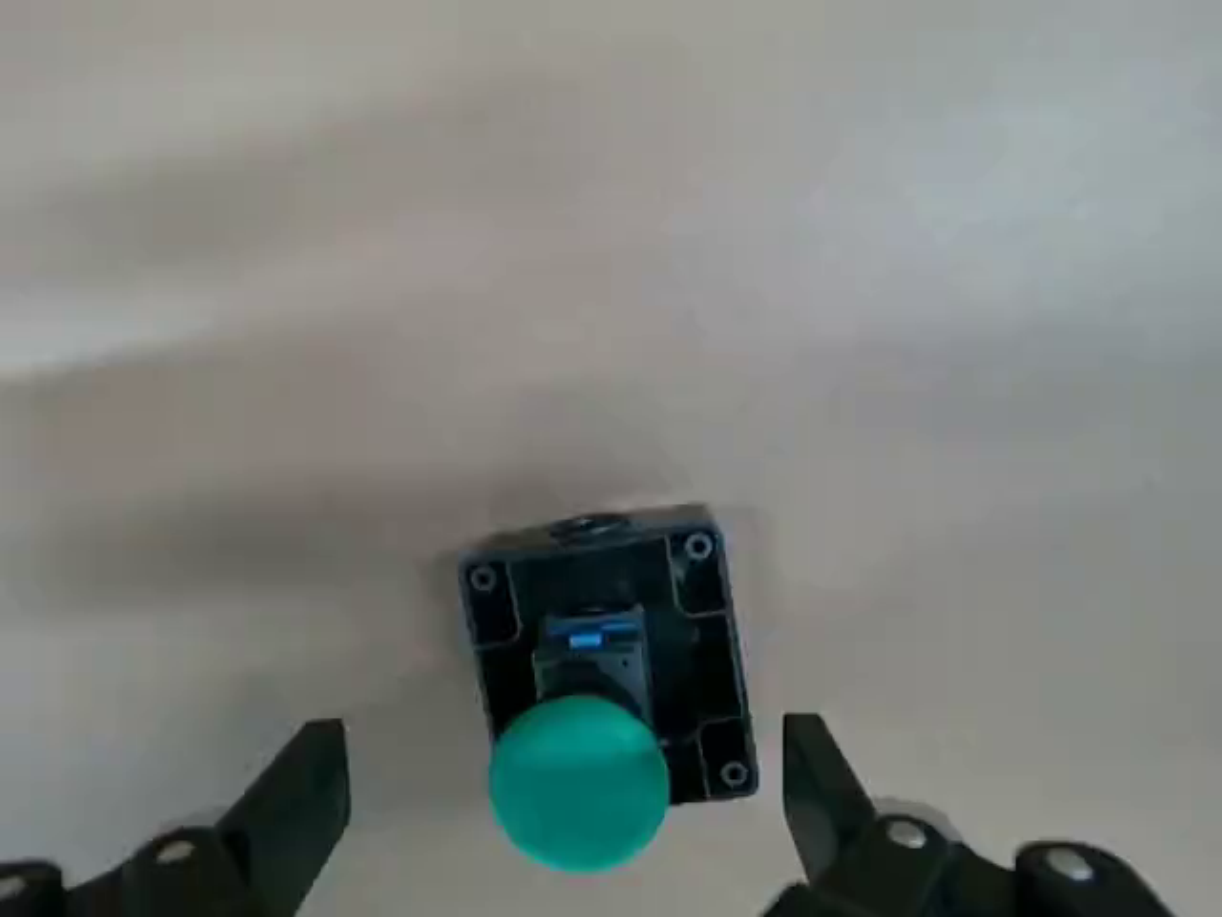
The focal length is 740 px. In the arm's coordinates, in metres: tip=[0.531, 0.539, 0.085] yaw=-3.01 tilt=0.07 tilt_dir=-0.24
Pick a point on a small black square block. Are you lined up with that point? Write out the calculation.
Small black square block: at (610, 642)
Going straight down, the gripper lands at: (579, 696)
Error right in the image ≈ 0.006 m
Error up in the image ≈ 0.004 m
Image right, in the arm's axes = (cos(yaw), sin(yaw)) = (cos(-3.01), sin(-3.01)) = (-0.991, -0.131)
Image up, in the arm's axes = (-sin(yaw), cos(yaw)) = (0.131, -0.991)
Move = error right · image right + error up · image up = 0.006 · (-0.991, -0.131) + 0.004 · (0.131, -0.991) = (-0.005, -0.005) m
Target = tip + move = (0.531, 0.539) + (-0.005, -0.005) = (0.526, 0.534) m
Length of the move = √((-0.005)² + (-0.005)²) = 0.007 m
Lined up (within 0.02 m)? 0.007 < 0.02, so yes
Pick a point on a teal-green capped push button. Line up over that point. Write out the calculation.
Teal-green capped push button: at (579, 780)
Going straight down, the gripper lands at: (579, 696)
Error right in the image ≈ 0.001 m
Error up in the image ≈ -0.016 m
Image right, in the arm's axes = (cos(yaw), sin(yaw)) = (cos(-3.01), sin(-3.01)) = (-0.991, -0.131)
Image up, in the arm's axes = (-sin(yaw), cos(yaw)) = (0.131, -0.991)
Move = error right · image right + error up · image up = 0.001 · (-0.991, -0.131) + (-0.016) · (0.131, -0.991) = (-0.003, 0.016) m
Target = tip + move = (0.531, 0.539) + (-0.003, 0.016) = (0.528, 0.555) m
Length of the move = √((-0.003)² + 0.016²) = 0.016 m
Already lined up (within 0.02 m)? 0.016 < 0.02, so yes
